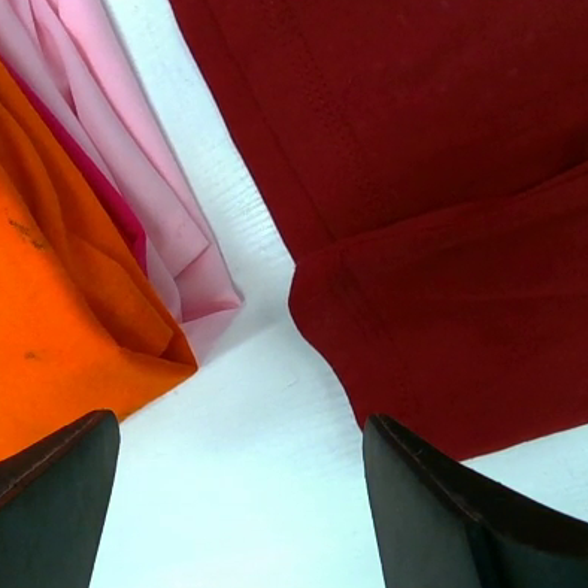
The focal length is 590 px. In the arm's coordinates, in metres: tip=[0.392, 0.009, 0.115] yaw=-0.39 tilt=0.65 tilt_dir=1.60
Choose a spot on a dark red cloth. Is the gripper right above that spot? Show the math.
Dark red cloth: at (500, 175)
Spot straight below the gripper: (302, 351)
Gap right in the picture ≈ 0.062 m
Gap up in the picture ≈ 0.062 m
Picture right, in the arm's axes = (cos(yaw), sin(yaw)) = (cos(-0.39), sin(-0.39)) = (0.925, -0.380)
Picture up, in the arm's axes = (-sin(yaw), cos(yaw)) = (0.380, 0.925)
Move = gap right × picture right + gap up × picture up = 0.062 × (0.925, -0.380) + 0.062 × (0.380, 0.925) = (0.081, 0.034) m
Goal = tip + move = (0.392, 0.009) + (0.081, 0.034) = (0.473, 0.043) m
Distance to move = √(0.081² + 0.034²) = 0.088 m
Lined up (within 0.02 m)? 0.088 ≥ 0.02, so no
